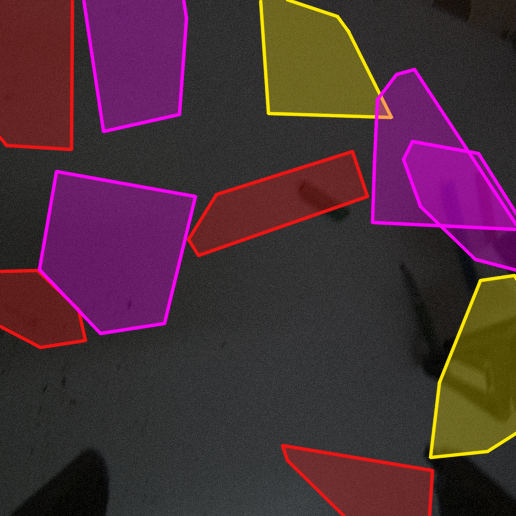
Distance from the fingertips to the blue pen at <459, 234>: 42.6 centimeters.
